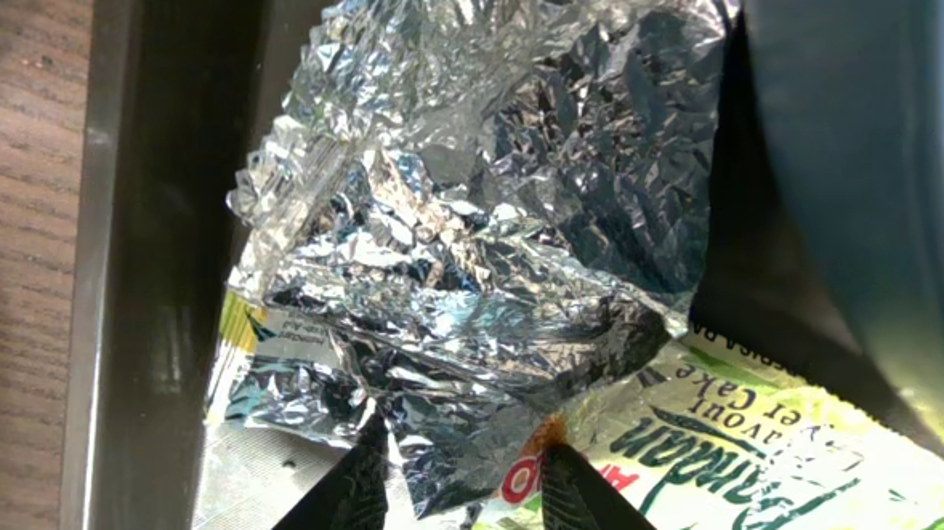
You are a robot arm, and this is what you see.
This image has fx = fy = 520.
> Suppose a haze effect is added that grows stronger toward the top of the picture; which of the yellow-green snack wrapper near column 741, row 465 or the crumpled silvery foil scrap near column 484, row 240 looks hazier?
The crumpled silvery foil scrap.
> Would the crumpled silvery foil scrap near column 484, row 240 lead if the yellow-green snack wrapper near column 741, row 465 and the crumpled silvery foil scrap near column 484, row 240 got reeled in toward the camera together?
Yes.
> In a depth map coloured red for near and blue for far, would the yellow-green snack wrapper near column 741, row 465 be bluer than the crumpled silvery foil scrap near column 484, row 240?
Yes.
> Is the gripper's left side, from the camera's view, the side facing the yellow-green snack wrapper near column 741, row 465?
No.
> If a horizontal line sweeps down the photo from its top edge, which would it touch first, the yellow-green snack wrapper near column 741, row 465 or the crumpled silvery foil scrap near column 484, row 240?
The crumpled silvery foil scrap.
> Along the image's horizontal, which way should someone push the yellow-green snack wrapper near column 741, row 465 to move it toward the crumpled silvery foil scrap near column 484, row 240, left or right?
Left.
